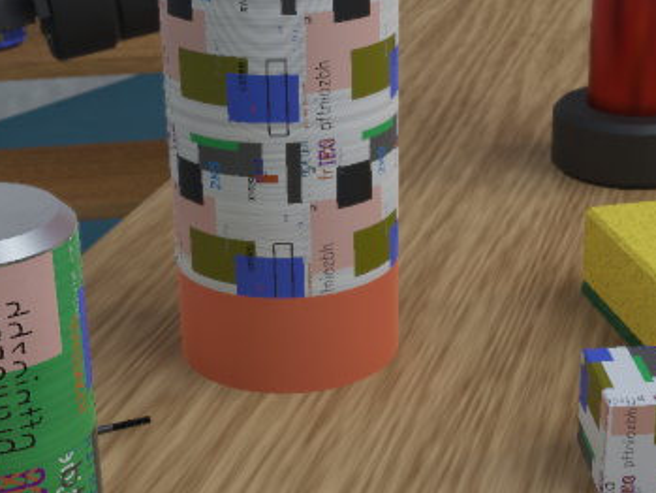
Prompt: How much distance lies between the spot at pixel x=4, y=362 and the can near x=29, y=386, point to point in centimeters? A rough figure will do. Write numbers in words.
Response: One centimetre.

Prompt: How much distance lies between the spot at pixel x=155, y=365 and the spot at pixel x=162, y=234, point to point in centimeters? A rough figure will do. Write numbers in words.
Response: Fourteen centimetres.

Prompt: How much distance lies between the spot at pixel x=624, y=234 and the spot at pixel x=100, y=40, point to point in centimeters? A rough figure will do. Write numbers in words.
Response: Thirty centimetres.

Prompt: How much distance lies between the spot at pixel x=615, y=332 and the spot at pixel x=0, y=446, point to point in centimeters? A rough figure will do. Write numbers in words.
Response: Thirty-one centimetres.

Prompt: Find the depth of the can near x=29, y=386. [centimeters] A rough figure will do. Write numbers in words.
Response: Thirty-seven centimetres.

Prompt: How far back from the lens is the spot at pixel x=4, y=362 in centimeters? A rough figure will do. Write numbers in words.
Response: Thirty-six centimetres.

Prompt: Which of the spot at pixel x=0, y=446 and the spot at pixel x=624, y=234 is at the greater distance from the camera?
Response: The spot at pixel x=624, y=234.

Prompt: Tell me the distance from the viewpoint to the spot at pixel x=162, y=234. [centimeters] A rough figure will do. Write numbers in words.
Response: Seventy-two centimetres.

